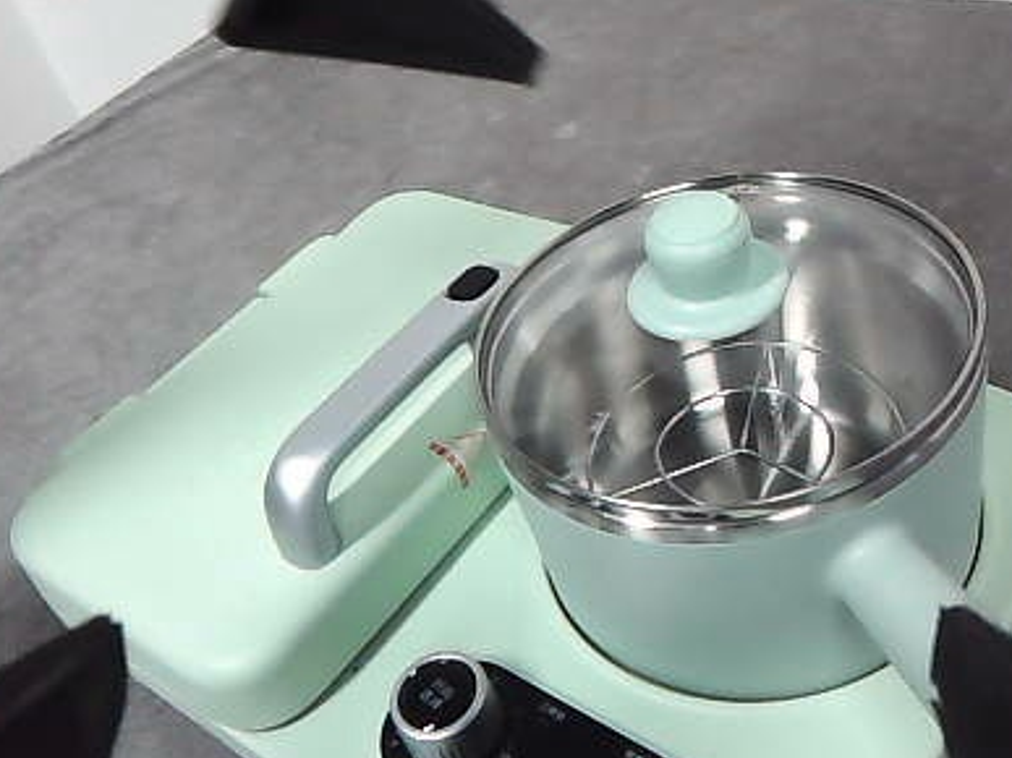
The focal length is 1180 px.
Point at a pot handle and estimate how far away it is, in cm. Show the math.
Location: (307, 461)
Edges: (281, 547), (432, 299)
Size in pixels = √((432 − 281)² + (547 − 299)²) = 290 px
Physical size ≈ 10.7 cm
Distance from the camera = focal length × physical size ÷ size in pixels = 1180 × 10.7 ÷ 290 = 43.5 cm
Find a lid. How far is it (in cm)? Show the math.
Location: (720, 291)
Edges: (487, 405), (983, 298)
Size in pixels = √((983 − 487)² + (405 − 298)²) = 507 px
Physical size ≈ 15.3 cm
Distance from the camera = focal length × physical size ÷ size in pixels = 1180 × 15.3 ÷ 507 = 35.6 cm
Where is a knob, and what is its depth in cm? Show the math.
Location: (445, 709)
Edges: (390, 713), (500, 713)
Size in pixels = 500 − 390 = 110 px
Physical size ≈ 3.5 cm
Distance from the camera = focal length × physical size ÷ size in pixels = 1180 × 3.5 ÷ 110 = 37.5 cm
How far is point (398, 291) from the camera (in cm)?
51.7
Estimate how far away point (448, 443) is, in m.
0.441
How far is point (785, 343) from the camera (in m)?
0.408
